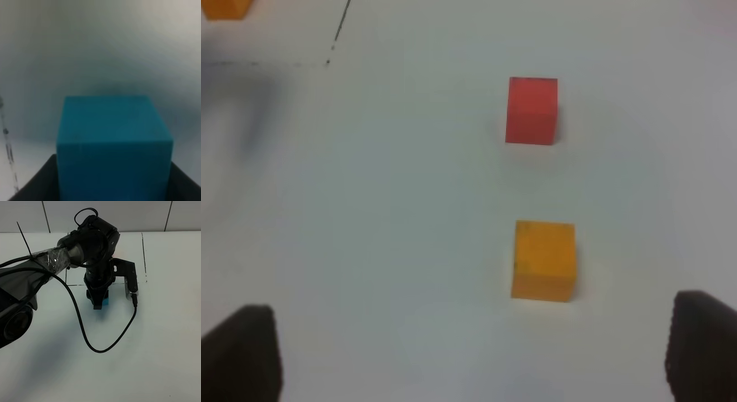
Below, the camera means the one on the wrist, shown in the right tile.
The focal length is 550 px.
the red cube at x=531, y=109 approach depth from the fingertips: 33 centimeters.
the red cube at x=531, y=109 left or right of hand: Right.
